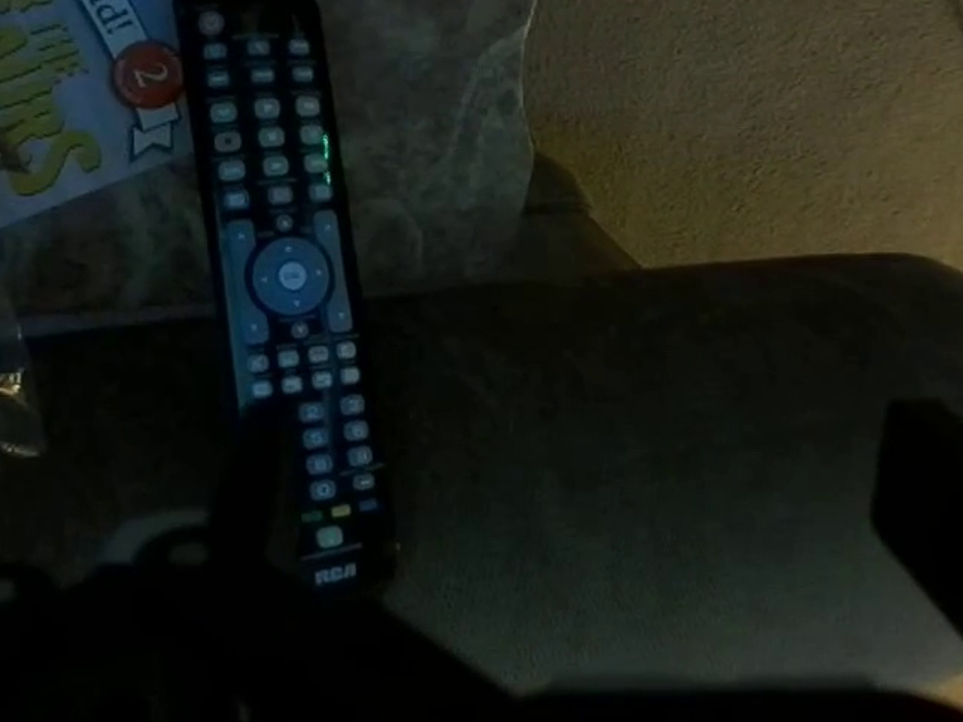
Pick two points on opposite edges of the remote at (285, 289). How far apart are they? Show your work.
True size ≈ 4.6 cm
Edge pixels: (217, 300), (356, 279)
Size in pixels = √((356 - 217)² + (300 - 279)²) = 141 px
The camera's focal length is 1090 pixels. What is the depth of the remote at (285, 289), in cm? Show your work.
Distance from the camera = focal length × true size / size in pixels = 1090 × 4.6 / 141 = 35.6 cm
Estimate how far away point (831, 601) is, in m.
0.46
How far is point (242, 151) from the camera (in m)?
0.35
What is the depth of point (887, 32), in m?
1.21
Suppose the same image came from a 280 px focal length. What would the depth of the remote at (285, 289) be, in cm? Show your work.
Distance from the camera = focal length × true size / size in pixels = 280 × 4.6 / 141 = 9.1 cm
